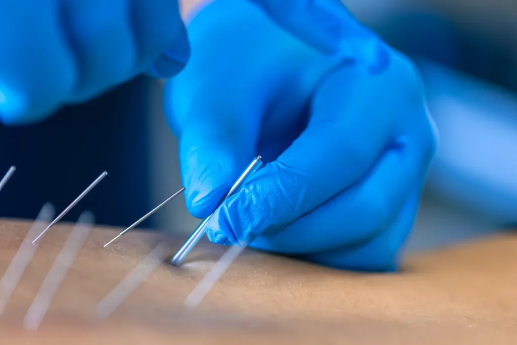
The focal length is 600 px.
For this image, determine the depth of the metal needle shaft at [203, 224].
A: 16 cm
B: 8 cm
A
Which is the more distant of the acupuncture needle at [58, 271] and the spot at pixel [280, 174]?
A: the acupuncture needle at [58, 271]
B: the spot at pixel [280, 174]
B
Calculate the distance from the metal needle shaft at [203, 224] to the acupuncture needle at [58, 271]. [centimetres]
4 cm
In this picture, how far from the camera is the spot at pixel [70, 193]?
A: 38 cm
B: 23 cm
C: 14 cm
D: 62 cm
B
Between the spot at pixel [403, 95] and the spot at pixel [70, 193], how far is it?
A: 23 cm
B: 13 cm
C: 7 cm
B
